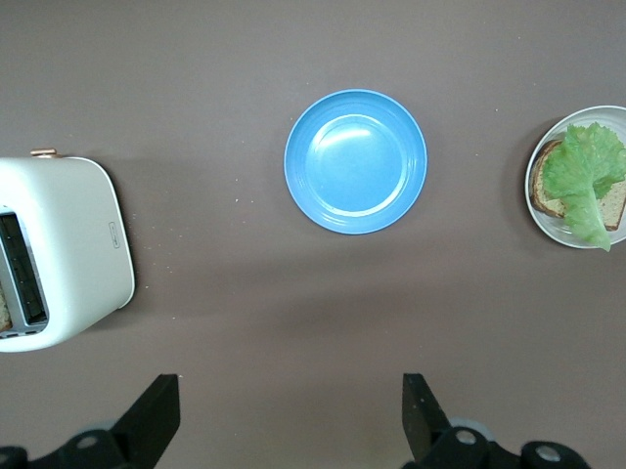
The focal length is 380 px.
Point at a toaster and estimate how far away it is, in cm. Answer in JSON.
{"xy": [66, 264], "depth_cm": 43.1}
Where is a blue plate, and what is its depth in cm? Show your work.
Location: (355, 151)
Endpoints: (356, 90), (356, 234)
Apparent size = 234 - 90 = 144 px
True size: about 19.9 cm
Distance from the camera = focal length * true size / apparent size = 380 * 19.9 / 144 = 52.5 cm
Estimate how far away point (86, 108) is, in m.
0.54
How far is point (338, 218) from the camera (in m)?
0.55
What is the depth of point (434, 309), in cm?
58.7
